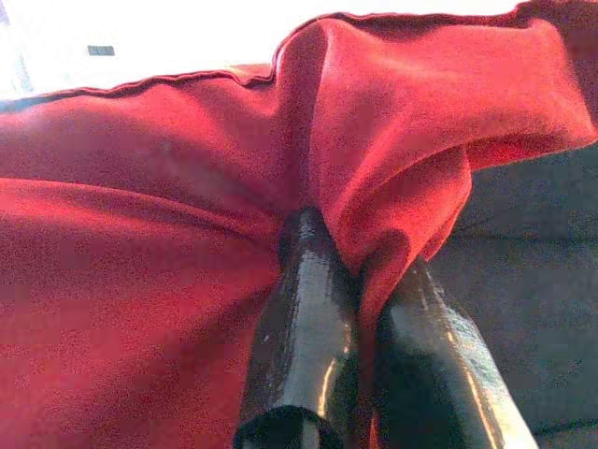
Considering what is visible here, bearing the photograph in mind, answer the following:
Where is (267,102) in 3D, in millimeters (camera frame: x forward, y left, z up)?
(98, 8, 30)

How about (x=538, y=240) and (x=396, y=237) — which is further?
(x=538, y=240)

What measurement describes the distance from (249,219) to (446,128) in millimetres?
60

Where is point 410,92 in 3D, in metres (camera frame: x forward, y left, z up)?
(0.066, -0.019, 0.022)

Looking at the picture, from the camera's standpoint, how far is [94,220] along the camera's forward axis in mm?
95

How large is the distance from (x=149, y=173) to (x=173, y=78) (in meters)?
0.03

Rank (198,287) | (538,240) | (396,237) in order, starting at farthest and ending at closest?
(538,240)
(198,287)
(396,237)

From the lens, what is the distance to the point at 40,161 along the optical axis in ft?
0.33

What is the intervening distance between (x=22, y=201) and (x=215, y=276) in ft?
0.17

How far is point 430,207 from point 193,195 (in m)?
0.06

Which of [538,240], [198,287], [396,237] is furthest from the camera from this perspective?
[538,240]

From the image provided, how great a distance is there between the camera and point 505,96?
68 mm

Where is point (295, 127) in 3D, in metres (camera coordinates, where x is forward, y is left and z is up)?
(0.096, 0.001, 0.023)

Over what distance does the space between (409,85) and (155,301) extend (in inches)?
2.98

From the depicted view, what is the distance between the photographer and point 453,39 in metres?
0.08

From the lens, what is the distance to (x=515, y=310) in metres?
0.38

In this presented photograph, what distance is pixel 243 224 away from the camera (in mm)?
106

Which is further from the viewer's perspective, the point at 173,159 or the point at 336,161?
the point at 173,159

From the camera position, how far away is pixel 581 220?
0.35 metres

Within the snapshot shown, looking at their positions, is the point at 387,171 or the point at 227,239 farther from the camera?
the point at 227,239

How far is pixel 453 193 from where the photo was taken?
0.223 ft

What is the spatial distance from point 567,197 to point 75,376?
1.325 ft

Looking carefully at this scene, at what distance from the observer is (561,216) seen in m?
0.36
